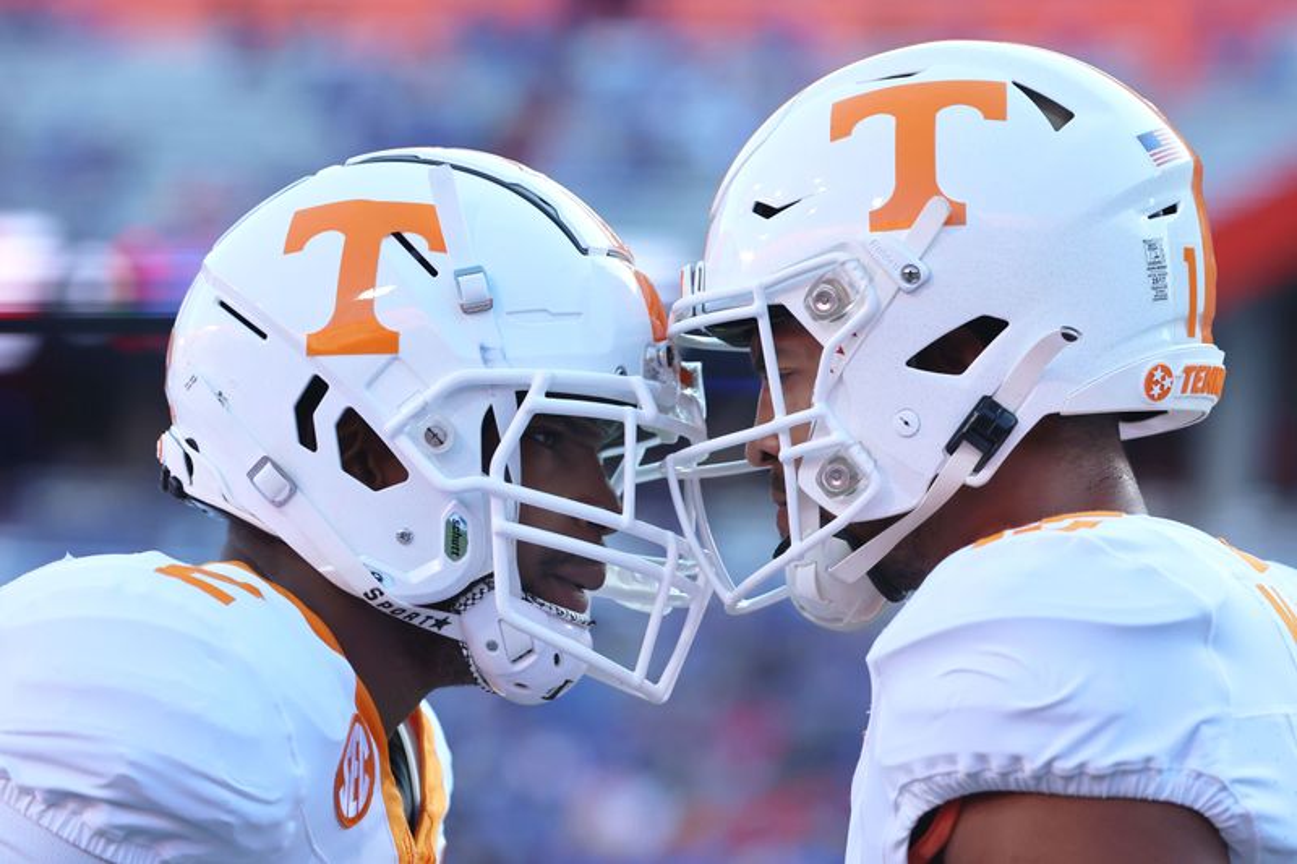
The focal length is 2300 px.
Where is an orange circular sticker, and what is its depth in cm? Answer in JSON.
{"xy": [355, 775], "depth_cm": 129.8}
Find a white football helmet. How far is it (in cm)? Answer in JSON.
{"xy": [934, 261], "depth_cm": 130.2}
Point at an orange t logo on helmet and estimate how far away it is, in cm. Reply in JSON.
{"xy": [916, 140], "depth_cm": 132.3}
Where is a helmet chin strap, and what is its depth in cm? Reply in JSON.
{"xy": [970, 451], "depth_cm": 128.2}
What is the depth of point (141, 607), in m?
1.24
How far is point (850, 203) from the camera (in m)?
1.33
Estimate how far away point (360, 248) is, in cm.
139.6
